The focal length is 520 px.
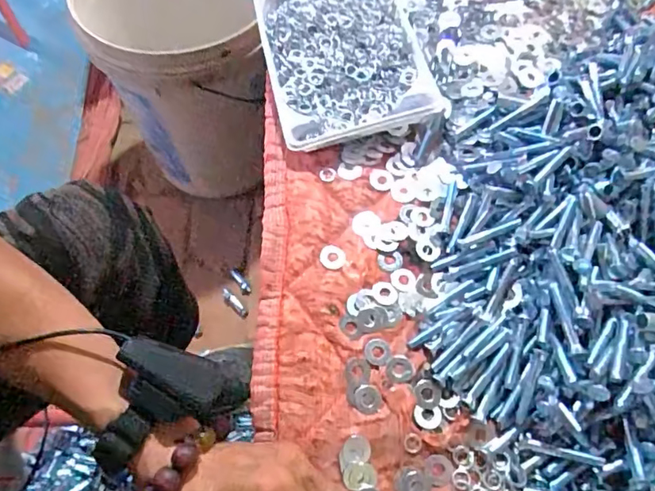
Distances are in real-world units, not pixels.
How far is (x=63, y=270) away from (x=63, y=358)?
0.252 ft

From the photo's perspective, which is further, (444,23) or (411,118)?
(444,23)

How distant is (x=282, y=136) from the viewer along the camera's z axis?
49.0 cm

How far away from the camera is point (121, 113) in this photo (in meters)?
1.04

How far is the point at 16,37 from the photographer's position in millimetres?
1066

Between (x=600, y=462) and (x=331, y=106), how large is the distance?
373mm

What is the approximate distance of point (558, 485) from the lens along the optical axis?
1.230ft

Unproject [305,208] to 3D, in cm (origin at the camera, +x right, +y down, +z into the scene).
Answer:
(-2.0, -3.4, 47.6)

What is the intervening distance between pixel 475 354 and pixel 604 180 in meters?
0.18

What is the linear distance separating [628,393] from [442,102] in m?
0.29

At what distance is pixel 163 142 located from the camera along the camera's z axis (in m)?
0.84

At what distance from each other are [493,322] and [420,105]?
0.21 m

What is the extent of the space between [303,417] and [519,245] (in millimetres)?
226

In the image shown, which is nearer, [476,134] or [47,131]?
[476,134]

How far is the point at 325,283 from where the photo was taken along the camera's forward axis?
17.46 inches

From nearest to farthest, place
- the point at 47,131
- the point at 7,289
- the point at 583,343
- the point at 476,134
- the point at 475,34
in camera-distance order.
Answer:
the point at 7,289
the point at 583,343
the point at 476,134
the point at 475,34
the point at 47,131

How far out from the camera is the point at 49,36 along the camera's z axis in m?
1.07

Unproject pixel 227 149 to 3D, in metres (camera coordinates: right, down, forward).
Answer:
(-0.155, -0.150, 0.820)

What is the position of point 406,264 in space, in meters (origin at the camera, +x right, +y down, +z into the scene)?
(0.070, 0.017, 0.457)

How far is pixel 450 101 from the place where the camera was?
19.71 inches

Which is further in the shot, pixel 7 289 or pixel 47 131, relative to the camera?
pixel 47 131

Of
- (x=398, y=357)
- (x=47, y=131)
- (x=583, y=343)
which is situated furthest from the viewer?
(x=47, y=131)

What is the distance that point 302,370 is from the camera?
0.41m
